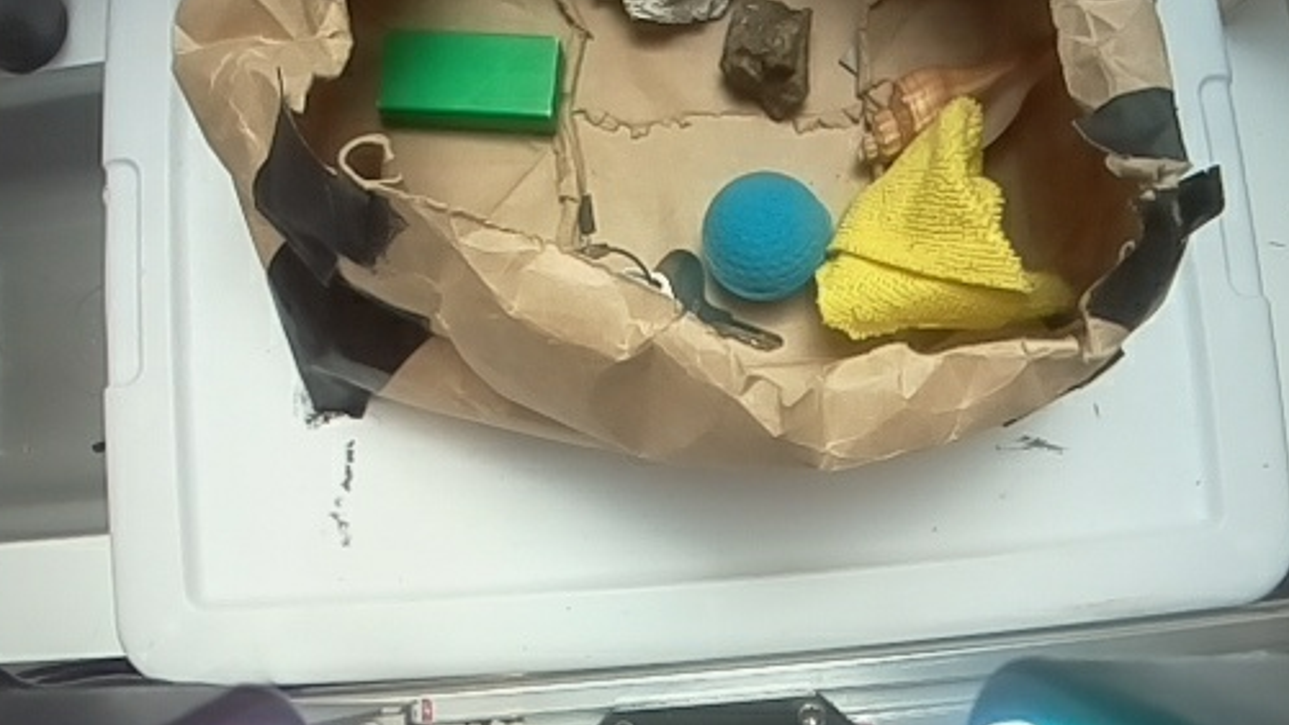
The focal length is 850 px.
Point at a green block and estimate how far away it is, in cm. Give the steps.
Position in the image: (472, 80)
Edges: (382, 78), (565, 86)
Apparent size = sqrt((565 - 382)^2 + (86 - 78)^2) = 183 px
Actual size: about 6.5 cm
Distance from the camera = focal length * actual size / apparent size = 850 * 6.5 / 183 = 30.2 cm
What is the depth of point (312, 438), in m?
0.302
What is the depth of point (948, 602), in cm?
28.9
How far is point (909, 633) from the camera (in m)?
0.288
